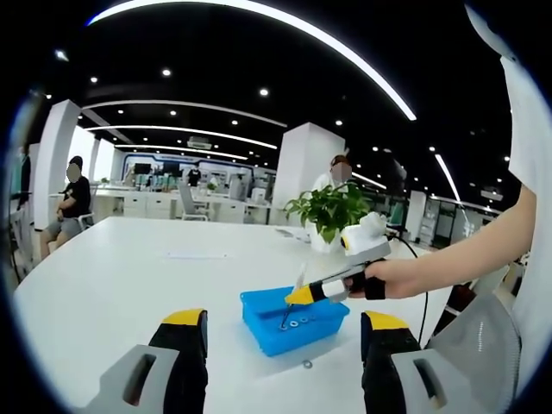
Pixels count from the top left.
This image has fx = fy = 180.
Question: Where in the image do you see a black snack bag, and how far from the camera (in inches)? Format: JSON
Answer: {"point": null, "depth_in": null}

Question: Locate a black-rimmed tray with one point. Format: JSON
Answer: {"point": null}

Question: Would you say the loose washer @ (308, 363) is behind the spot at (380, 308), depth-wise, from the camera's view? Format: JSON
Answer: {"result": false}

Question: I wonder if the potted plant @ (333, 207) is further away from the camera than the spot at (400, 359). Format: JSON
Answer: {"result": true}

